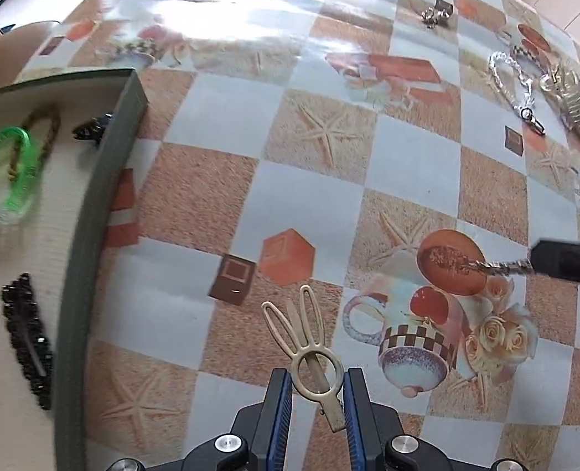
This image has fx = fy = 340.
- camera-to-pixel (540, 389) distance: 17.8 centimeters
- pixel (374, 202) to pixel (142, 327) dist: 15.5 centimeters
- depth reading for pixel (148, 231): 19.0 centimeters
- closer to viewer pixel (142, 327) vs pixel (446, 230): pixel (142, 327)
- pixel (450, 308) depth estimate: 19.0 centimeters
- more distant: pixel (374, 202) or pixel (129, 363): pixel (374, 202)
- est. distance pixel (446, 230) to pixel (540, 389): 13.8 centimeters
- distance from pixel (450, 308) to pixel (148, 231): 18.8 centimeters
